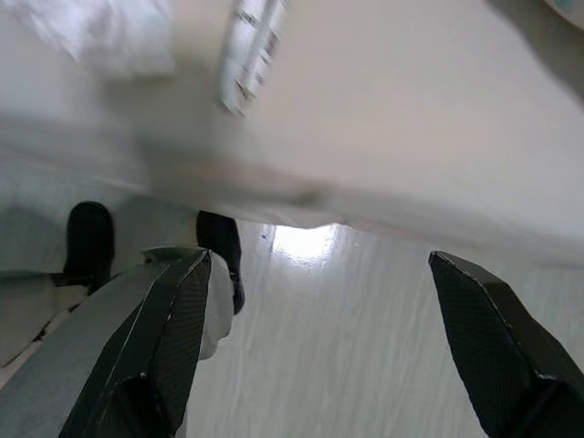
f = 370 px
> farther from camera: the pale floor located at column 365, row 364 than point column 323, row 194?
yes
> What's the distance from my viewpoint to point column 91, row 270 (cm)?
58.7 cm
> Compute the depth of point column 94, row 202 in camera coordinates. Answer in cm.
59.1 cm
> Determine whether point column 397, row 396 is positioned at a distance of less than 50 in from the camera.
yes
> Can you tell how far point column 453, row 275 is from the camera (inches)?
3.8 in
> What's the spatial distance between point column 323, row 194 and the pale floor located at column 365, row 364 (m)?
0.491 m
